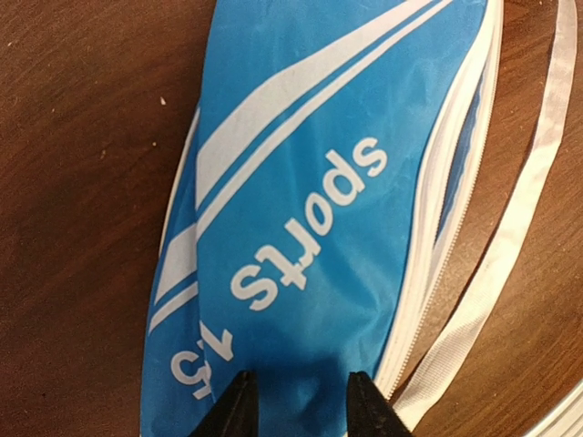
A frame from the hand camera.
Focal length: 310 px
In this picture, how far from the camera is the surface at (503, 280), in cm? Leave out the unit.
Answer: 14
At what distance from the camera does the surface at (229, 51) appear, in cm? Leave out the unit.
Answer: 11
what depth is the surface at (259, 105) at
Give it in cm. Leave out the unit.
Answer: 11
